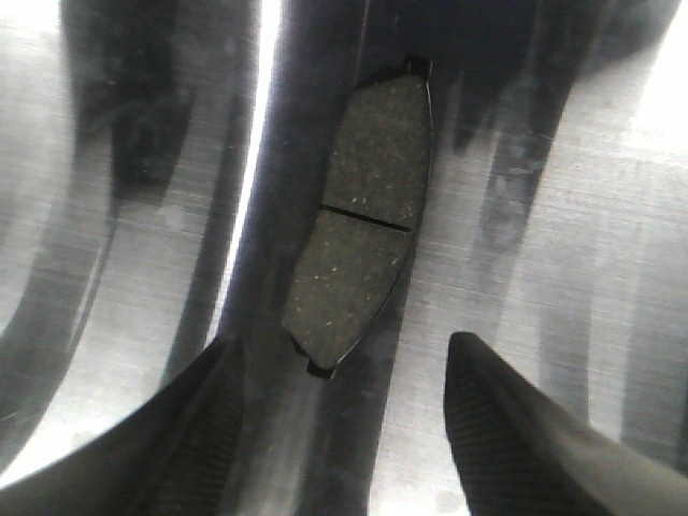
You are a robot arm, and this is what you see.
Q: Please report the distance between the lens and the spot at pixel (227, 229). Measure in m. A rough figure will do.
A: 0.21 meters
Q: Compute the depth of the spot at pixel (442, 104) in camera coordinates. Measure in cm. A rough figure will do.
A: 19 centimeters
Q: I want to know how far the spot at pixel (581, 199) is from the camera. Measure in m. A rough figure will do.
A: 0.19 meters
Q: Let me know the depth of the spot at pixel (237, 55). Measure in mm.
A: 204 millimeters
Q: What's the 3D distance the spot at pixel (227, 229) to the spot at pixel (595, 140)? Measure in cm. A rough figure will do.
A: 14 centimeters
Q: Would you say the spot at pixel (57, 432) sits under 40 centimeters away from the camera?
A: yes
